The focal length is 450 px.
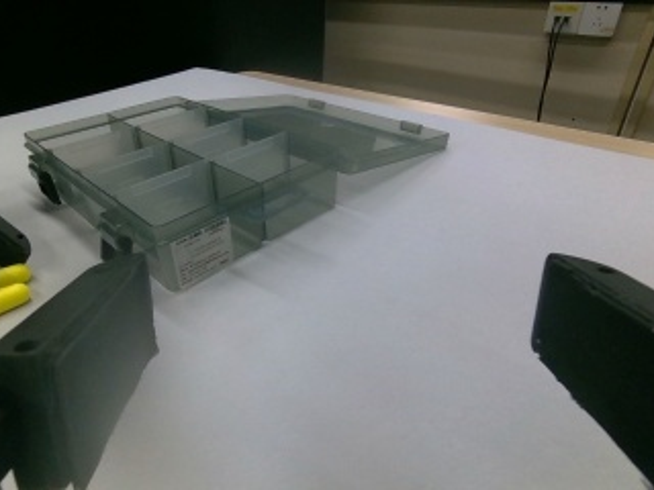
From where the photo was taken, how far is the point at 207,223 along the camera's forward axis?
0.217 metres

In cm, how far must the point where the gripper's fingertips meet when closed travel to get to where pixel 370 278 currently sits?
12.4

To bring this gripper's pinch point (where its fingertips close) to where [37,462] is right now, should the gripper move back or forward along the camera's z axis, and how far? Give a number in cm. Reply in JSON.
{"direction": "back", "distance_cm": 5.6}

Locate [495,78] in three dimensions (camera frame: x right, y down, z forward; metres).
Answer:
(0.512, -0.508, 1.378)

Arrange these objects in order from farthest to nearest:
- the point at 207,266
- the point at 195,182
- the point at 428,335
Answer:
the point at 195,182 → the point at 207,266 → the point at 428,335

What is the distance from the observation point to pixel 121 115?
0.349m

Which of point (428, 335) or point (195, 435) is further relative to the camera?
point (428, 335)

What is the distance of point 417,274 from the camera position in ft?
0.778

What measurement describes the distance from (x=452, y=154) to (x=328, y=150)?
0.446ft

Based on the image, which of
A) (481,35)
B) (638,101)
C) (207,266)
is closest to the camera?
(207,266)

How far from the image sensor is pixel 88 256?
253 mm

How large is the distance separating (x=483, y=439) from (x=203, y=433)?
0.100 metres

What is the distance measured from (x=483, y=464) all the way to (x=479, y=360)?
4.6cm

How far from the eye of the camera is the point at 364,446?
15.6 cm

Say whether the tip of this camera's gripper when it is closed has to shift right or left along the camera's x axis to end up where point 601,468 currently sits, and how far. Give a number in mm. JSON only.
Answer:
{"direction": "right", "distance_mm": 87}

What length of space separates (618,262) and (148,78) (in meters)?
0.919

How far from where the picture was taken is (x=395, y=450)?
0.507 feet

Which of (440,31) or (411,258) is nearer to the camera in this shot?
(411,258)

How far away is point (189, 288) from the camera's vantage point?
228 millimetres

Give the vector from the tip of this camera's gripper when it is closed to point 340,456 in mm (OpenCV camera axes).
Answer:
(2, 66, 40)

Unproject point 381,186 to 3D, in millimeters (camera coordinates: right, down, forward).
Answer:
(39, -42, 323)

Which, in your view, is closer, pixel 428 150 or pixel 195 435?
pixel 195 435

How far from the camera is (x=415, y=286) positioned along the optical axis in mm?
229

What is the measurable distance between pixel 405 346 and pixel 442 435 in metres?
0.044

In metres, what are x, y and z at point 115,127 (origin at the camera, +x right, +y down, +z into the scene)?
(-0.164, -0.091, 0.334)

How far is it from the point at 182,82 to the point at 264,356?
0.516 meters

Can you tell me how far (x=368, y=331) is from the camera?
0.202 m
